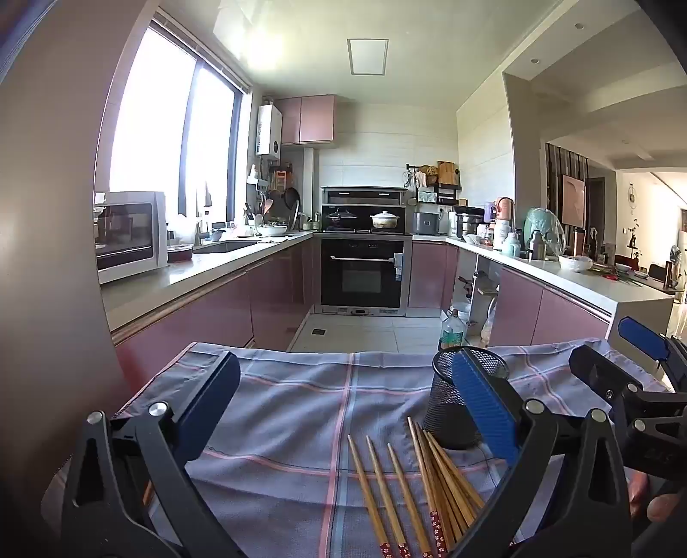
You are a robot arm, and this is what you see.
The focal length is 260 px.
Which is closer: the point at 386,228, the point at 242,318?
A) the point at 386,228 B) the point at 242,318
B) the point at 242,318
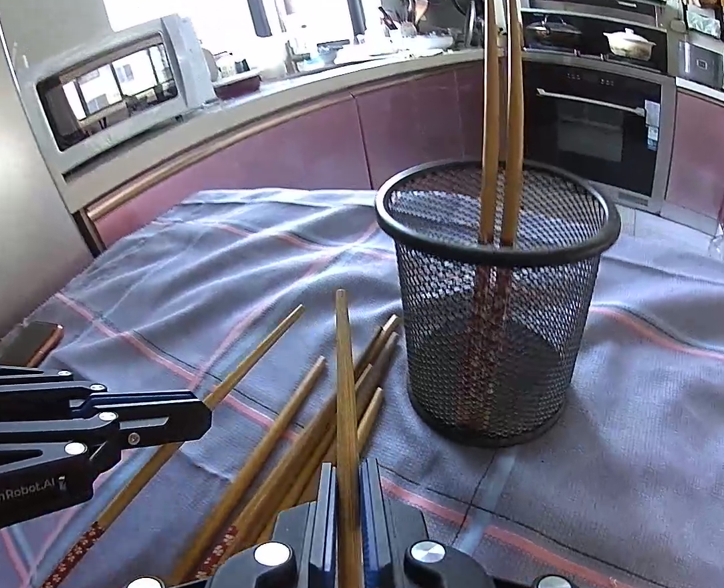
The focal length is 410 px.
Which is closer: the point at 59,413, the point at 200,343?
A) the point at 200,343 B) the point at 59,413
B) the point at 59,413
